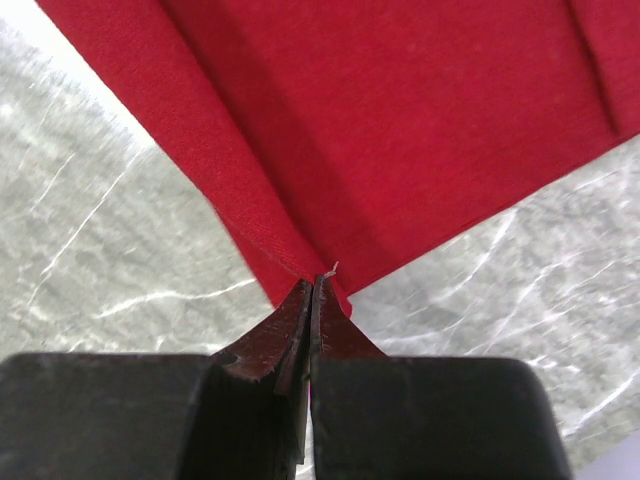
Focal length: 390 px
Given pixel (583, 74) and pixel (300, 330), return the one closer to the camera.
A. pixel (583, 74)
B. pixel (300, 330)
B
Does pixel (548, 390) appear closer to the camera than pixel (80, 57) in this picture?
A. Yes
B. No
B
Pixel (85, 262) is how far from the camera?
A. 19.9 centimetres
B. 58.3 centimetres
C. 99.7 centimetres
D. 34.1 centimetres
A
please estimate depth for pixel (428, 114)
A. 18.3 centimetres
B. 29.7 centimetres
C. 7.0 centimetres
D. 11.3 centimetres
A
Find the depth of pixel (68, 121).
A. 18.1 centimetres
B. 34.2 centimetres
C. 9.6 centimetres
A
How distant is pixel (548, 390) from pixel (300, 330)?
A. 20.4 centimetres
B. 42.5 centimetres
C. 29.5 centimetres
A
